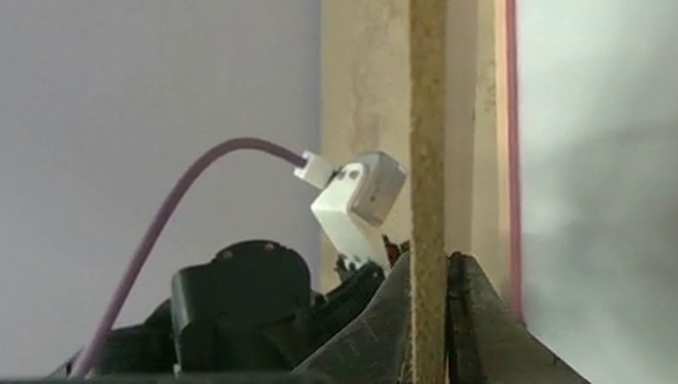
Query: Tell me the distance from the viewpoint to point (62, 193). Roughly is fine.
Result: Maybe 885 millimetres.
Query: More than 300 millimetres between the camera and point (657, 270)? Reply YES or NO.
Result: YES
Query: what depth is point (240, 79) at
Roughly is fine.
Result: Estimated at 945 millimetres.
Query: Find which of point (498, 211) and point (160, 28) lies farther from the camera.
Result: I'd go with point (160, 28).
Query: Quick one: point (458, 297) nearer the lens than point (305, 279)? Reply YES or NO.
Result: YES
Query: Taking depth into account, what's the distance between point (62, 193) and point (657, 270)? Roughly is fine.
Result: ~668 millimetres
Query: what is distance between point (458, 297) and point (240, 79)
Roughly is fine.
Result: Around 857 millimetres, point to point.
